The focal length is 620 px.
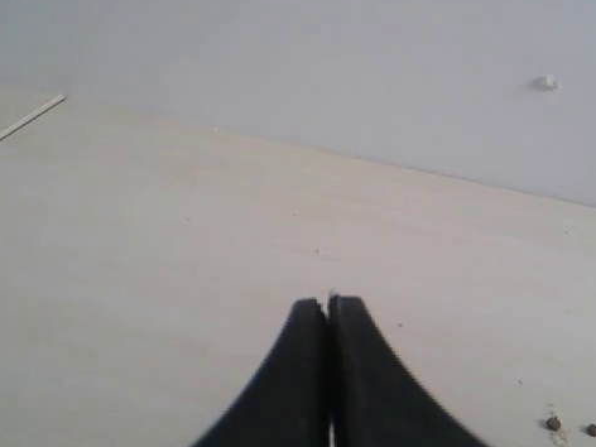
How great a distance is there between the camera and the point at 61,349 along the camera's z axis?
0.40 meters

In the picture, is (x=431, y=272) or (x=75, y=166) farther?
(x=75, y=166)

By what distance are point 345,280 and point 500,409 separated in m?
0.15

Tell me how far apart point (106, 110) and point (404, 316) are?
433 millimetres

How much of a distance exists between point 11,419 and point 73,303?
0.10 m

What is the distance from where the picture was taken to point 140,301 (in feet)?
1.45

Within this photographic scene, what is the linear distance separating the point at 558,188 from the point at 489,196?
8.2 centimetres

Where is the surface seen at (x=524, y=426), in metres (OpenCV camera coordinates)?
(0.140, 0.125, 0.393)

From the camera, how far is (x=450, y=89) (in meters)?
0.64

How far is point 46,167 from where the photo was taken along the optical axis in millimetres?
583

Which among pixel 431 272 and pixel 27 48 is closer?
pixel 431 272

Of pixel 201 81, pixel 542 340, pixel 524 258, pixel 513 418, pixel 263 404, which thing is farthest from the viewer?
pixel 201 81

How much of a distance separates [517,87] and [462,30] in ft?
0.27

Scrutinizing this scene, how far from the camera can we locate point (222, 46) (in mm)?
653

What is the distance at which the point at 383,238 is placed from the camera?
1.833 ft

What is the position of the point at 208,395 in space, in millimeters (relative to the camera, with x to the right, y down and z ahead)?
(-52, 101, 379)

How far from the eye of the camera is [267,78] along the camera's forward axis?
0.67 meters

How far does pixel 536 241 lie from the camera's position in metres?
0.59

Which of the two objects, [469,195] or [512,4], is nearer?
[512,4]

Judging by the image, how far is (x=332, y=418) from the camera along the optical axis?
0.10 metres

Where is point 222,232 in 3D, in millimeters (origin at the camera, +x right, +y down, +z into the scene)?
(-63, 8, 529)

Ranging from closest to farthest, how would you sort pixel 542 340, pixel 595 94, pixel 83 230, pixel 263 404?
1. pixel 263 404
2. pixel 542 340
3. pixel 83 230
4. pixel 595 94

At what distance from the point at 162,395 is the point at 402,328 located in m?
0.18
